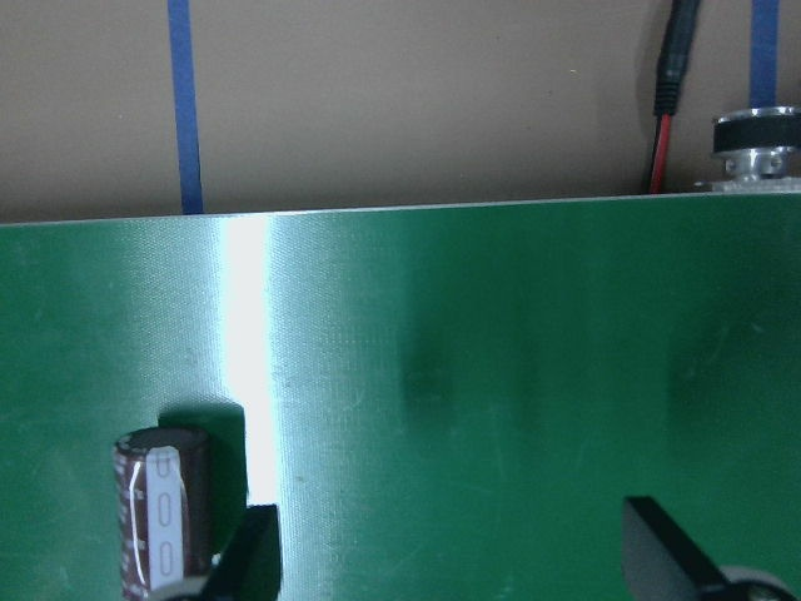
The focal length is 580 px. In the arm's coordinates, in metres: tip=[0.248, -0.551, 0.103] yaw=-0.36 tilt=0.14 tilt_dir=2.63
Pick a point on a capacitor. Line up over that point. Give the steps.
Capacitor: pixel (159, 462)
Going straight down, the gripper lands at: (454, 466)
Offset right in the picture ≈ -0.097 m
Offset up in the picture ≈ 0.005 m
Picture right, in the arm's axes = (cos(yaw), sin(yaw)) = (cos(-0.36), sin(-0.36)) = (0.936, -0.352)
Picture up, in the arm's axes = (-sin(yaw), cos(yaw)) = (0.352, 0.936)
Move = offset right × picture right + offset up × picture up = -0.097 × (0.936, -0.352) + 0.005 × (0.352, 0.936) = (-0.089, 0.039) m
Target = tip + move = (0.248, -0.551) + (-0.089, 0.039) = (0.159, -0.512) m
Distance to move = √((-0.089)² + 0.039²) = 0.097 m
Lined up already (within 0.02 m)? 0.097 ≥ 0.02, so no
